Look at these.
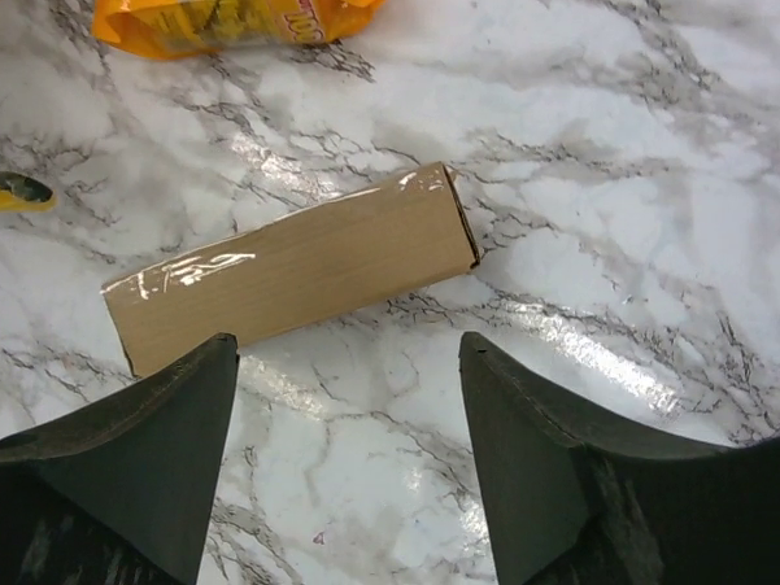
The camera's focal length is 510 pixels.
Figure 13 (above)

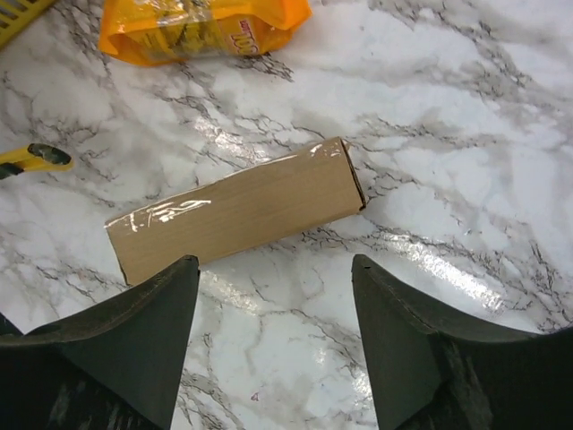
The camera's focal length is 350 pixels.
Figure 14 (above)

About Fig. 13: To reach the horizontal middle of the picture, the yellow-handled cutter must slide right.
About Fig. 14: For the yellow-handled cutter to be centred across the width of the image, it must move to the right.
